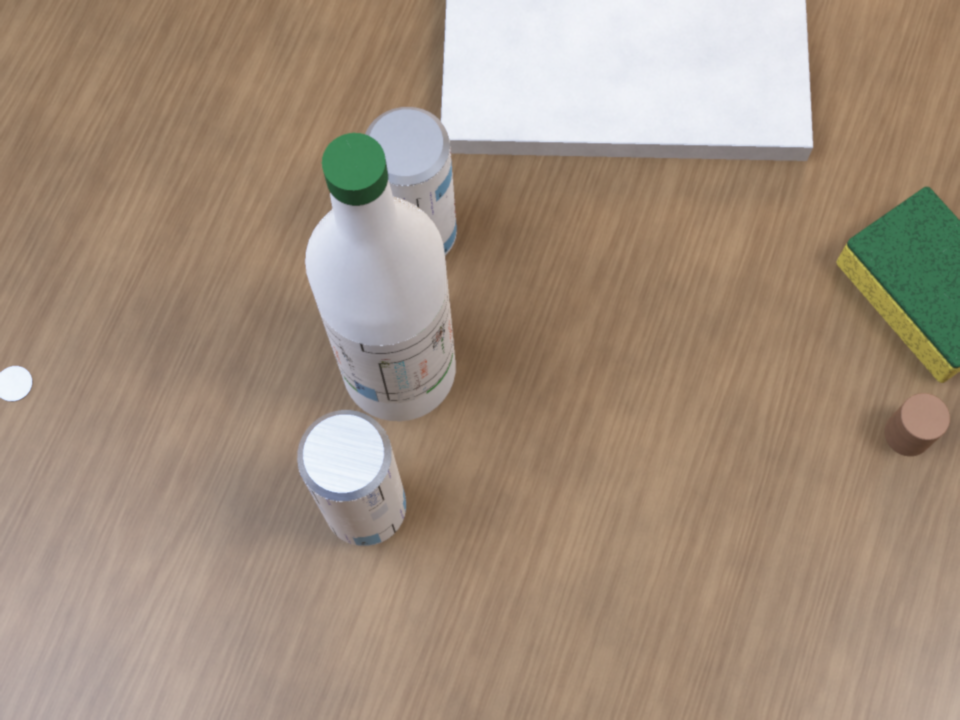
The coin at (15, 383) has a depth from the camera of 937 mm.
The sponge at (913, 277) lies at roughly 914 mm from the camera.
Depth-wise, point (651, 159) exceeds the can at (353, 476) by 209 mm.
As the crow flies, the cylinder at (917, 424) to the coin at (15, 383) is 589 mm.
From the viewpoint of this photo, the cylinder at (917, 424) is 878 mm away.
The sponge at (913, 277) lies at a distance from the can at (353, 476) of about 397 mm.
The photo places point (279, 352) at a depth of 944 mm.
